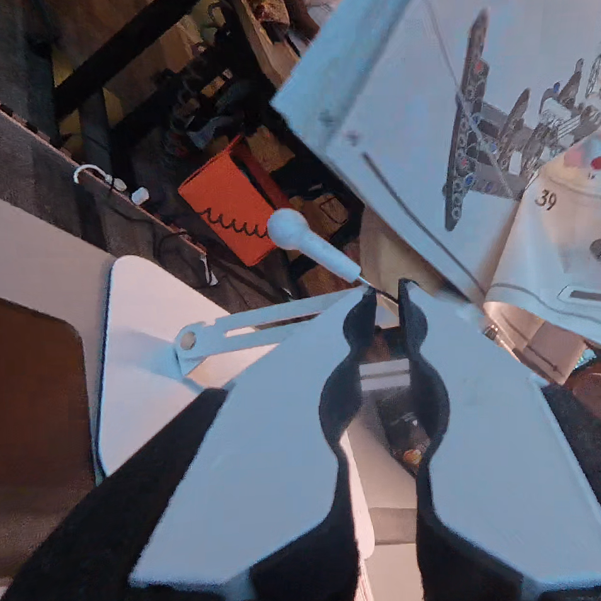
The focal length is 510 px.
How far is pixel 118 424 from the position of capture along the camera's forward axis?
0.246m

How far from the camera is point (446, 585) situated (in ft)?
0.229

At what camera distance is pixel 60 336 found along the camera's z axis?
0.258 m

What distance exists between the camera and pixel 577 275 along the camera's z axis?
15.0cm

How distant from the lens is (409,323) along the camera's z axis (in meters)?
0.122

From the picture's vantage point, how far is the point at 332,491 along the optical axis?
0.074 meters

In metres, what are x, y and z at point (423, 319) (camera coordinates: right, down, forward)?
(0.030, 0.005, 0.115)

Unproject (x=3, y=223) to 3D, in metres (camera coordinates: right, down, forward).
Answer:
(-0.132, -0.033, 0.274)

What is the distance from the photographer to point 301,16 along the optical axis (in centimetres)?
201.9

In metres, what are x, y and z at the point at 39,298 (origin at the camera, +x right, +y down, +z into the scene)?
(-0.114, 0.002, 0.263)

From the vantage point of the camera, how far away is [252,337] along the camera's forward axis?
0.271 metres

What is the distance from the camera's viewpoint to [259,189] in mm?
2308
